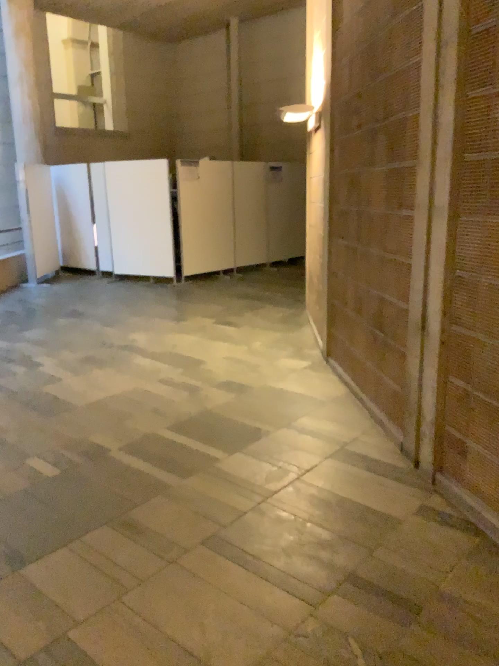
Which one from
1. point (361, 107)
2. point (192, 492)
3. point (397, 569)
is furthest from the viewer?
point (361, 107)

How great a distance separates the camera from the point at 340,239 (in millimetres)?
4375

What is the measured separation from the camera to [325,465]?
3.03 meters

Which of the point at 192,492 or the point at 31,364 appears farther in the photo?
the point at 31,364

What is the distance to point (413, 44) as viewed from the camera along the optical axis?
2.77 metres

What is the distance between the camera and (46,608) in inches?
80.0

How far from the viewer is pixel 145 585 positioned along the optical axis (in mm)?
2137

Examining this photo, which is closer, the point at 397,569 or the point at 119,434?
the point at 397,569

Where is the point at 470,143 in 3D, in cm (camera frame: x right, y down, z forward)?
(95, -78, 237)

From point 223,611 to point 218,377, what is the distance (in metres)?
2.50

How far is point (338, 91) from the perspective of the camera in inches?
168

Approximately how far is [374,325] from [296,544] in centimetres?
170

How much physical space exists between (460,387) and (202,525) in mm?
1342

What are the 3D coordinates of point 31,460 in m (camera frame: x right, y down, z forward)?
(-1.22, 0.76, 3.14)

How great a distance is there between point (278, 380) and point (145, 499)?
1.84 m

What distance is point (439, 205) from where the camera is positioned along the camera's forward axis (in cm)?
262

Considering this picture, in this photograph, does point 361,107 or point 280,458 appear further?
point 361,107

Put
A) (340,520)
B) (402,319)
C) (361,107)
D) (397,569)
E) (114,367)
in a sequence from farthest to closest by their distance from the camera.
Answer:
(114,367), (361,107), (402,319), (340,520), (397,569)

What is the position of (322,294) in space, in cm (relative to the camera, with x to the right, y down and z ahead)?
(66, -28, 496)

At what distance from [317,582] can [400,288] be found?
1.67 m

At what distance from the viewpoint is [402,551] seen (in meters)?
2.31

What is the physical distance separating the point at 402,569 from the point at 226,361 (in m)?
2.76

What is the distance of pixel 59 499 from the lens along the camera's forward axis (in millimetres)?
2740
